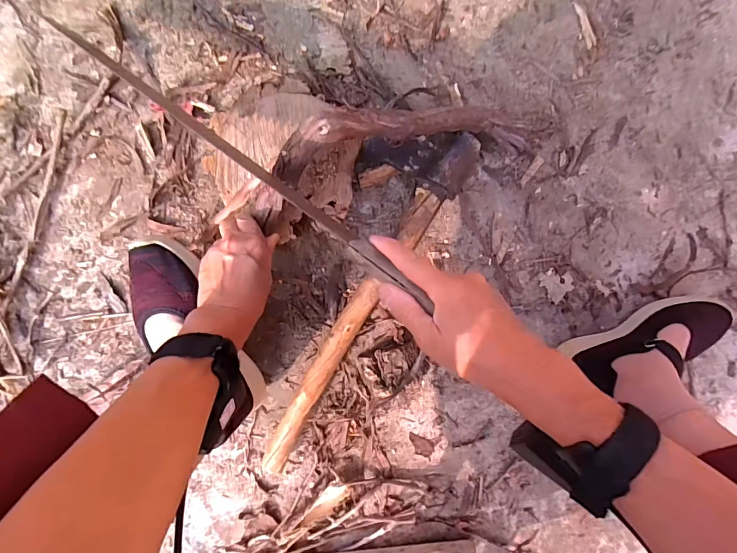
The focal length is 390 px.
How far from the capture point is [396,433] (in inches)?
21.86

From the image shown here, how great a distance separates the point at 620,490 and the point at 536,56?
0.53 meters

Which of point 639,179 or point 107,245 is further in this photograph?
point 639,179

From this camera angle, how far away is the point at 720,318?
0.52 meters

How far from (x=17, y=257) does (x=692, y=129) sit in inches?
36.34

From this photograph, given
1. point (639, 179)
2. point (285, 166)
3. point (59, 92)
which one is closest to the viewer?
point (285, 166)

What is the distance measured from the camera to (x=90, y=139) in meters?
0.49

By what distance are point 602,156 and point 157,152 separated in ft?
1.97

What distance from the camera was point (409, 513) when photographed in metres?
0.56

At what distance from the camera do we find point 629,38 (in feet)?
1.77

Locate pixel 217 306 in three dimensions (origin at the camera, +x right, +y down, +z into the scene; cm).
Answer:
(-13.2, 2.6, 34.4)

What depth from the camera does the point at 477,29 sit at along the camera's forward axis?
1.726 feet

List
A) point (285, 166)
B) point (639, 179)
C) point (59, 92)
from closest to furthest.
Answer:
1. point (285, 166)
2. point (59, 92)
3. point (639, 179)

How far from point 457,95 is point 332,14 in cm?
19.3

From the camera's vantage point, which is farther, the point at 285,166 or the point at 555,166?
the point at 555,166

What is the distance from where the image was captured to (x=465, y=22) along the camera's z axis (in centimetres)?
52.4

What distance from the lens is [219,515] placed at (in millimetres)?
538

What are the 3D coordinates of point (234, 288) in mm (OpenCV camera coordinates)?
(-122, 11, 358)

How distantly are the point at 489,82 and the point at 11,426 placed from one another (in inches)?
23.13

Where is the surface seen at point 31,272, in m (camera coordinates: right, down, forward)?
(-0.425, -0.004, 0.496)

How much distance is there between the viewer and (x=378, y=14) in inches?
20.20

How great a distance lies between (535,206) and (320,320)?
33.4 cm

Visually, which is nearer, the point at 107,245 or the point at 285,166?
the point at 285,166
